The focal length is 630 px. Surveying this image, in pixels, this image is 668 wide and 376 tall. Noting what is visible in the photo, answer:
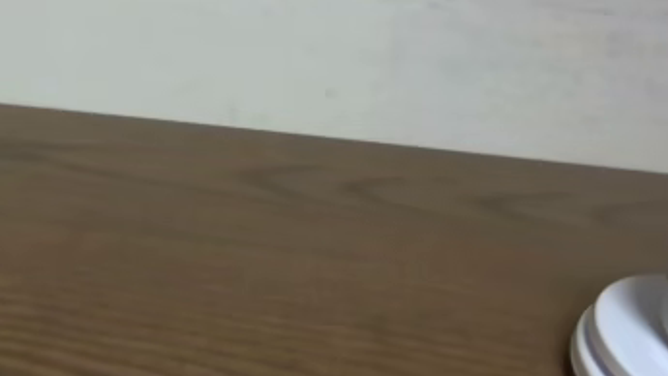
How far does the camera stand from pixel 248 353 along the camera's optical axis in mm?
333

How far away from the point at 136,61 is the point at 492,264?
347 millimetres

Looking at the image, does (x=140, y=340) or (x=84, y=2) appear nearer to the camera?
(x=140, y=340)

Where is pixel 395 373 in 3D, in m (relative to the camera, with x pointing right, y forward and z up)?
(0.033, 0.340, -0.100)

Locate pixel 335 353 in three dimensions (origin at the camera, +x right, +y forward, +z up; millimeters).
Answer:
(1, 346, -92)

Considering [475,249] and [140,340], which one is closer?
[140,340]

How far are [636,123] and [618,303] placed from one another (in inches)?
11.81

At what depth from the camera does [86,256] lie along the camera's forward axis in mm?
386

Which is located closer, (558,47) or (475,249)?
(475,249)

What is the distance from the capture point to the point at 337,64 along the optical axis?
0.572 metres

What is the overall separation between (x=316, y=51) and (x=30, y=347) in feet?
1.174

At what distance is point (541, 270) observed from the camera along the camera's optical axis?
456mm

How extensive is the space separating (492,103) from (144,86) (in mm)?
315

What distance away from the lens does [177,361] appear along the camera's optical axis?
0.318m

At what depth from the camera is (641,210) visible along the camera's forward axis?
56.7cm

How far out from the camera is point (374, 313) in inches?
15.11

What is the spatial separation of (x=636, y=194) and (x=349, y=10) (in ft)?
0.973

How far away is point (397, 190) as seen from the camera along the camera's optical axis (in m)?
0.530

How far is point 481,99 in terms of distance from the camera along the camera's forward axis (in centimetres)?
59.7

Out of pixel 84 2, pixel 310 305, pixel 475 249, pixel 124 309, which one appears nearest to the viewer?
pixel 124 309

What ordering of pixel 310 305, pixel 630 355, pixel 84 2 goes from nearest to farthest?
1. pixel 630 355
2. pixel 310 305
3. pixel 84 2

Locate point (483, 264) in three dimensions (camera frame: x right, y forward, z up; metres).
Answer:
(0.101, 0.450, -0.053)

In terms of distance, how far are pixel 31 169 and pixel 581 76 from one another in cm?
47.4
